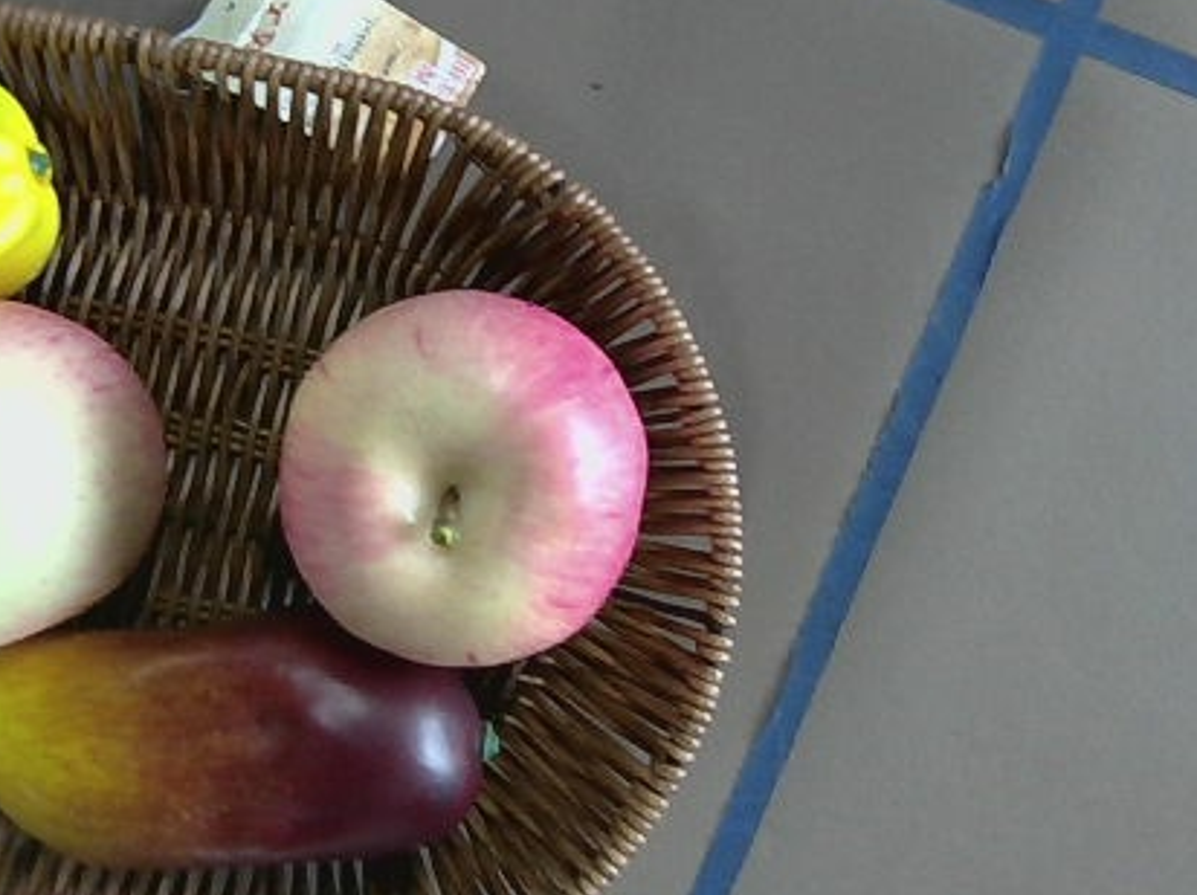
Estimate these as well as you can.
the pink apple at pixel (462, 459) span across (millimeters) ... 76
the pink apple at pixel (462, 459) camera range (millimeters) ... 271
